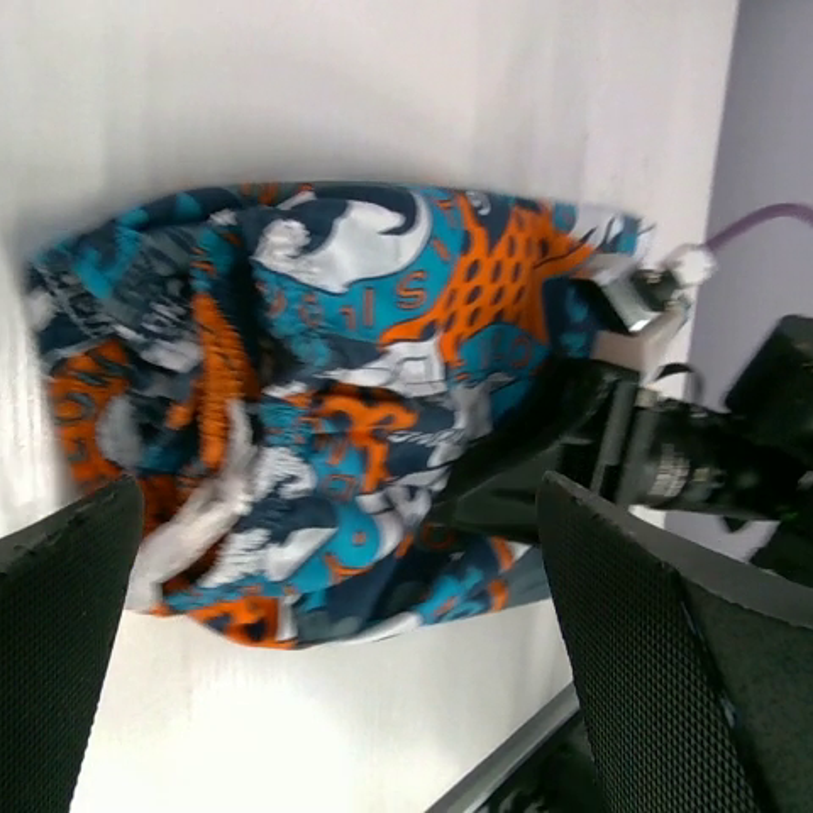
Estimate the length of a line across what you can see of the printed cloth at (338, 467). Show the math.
True span ~ 19.9 cm
Opposite edges: (338, 183), (338, 639)
Apparent span = 639 - 183 = 456 px
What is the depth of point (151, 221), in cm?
22.4
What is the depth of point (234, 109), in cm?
25.7
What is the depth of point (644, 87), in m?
0.52
